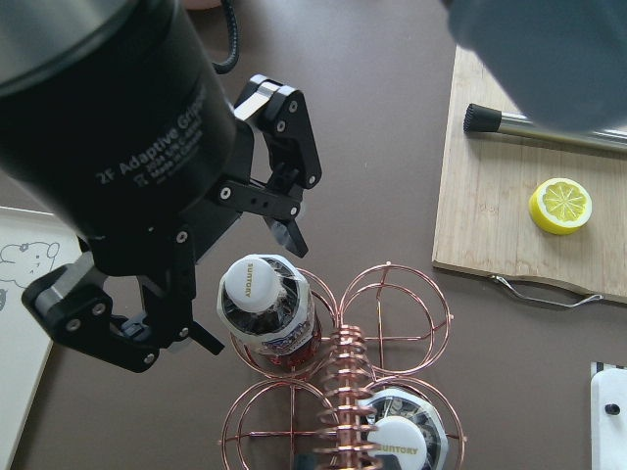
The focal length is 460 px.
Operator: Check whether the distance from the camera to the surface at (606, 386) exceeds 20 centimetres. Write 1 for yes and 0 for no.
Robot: 1
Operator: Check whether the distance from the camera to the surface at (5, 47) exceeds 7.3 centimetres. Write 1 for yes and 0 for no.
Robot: 1
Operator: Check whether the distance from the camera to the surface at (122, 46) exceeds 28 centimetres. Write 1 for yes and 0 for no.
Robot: 0
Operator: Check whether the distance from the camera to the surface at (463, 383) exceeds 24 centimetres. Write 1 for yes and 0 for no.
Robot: 1
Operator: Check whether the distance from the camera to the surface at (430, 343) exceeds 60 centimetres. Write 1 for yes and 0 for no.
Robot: 0
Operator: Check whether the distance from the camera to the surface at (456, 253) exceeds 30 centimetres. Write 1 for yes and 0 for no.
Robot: 1
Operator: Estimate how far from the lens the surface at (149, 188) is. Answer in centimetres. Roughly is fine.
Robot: about 15 centimetres
